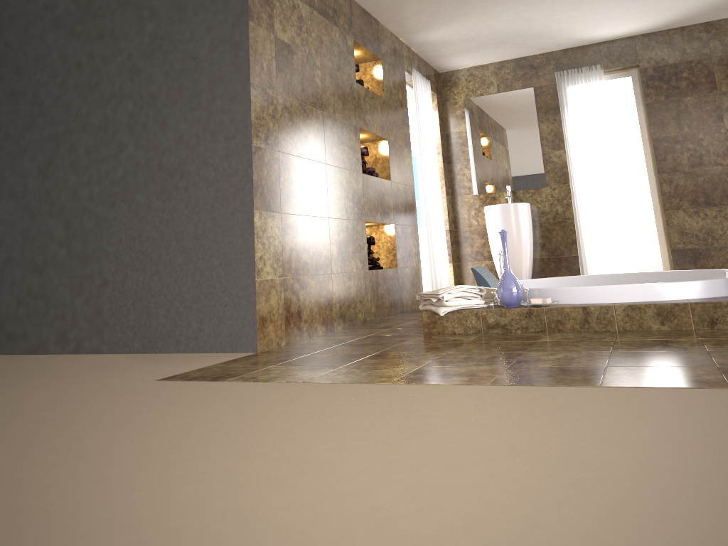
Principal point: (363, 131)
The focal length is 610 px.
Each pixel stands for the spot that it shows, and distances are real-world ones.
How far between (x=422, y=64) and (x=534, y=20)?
1292 millimetres

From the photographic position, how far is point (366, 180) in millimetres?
4669

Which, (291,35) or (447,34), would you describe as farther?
(447,34)

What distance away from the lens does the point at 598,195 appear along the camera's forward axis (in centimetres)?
610

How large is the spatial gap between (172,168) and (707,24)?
17.2ft

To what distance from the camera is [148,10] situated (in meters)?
3.81

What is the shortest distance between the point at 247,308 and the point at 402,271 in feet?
6.99

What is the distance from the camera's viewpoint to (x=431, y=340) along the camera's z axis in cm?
312

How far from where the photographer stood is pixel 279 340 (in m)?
3.29

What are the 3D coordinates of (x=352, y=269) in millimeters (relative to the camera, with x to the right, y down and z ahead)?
(-76, 946, 4231)

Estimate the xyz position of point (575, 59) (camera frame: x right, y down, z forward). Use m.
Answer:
(2.22, -0.76, 6.45)

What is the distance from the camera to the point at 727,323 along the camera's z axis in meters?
2.82

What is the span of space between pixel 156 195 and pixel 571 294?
236 cm

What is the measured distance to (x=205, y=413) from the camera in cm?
180

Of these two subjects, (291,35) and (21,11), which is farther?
(21,11)

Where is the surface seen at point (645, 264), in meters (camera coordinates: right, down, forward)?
(3.73, 1.76, 8.16)

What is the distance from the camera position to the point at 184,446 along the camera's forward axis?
146 cm

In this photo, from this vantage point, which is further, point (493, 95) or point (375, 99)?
point (493, 95)

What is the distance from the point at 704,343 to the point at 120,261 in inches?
117

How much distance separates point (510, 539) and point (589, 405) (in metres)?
0.83

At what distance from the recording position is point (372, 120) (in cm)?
497

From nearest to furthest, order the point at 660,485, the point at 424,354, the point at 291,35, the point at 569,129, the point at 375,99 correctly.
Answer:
1. the point at 660,485
2. the point at 424,354
3. the point at 291,35
4. the point at 375,99
5. the point at 569,129

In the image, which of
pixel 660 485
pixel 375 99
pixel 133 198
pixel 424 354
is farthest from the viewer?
pixel 375 99
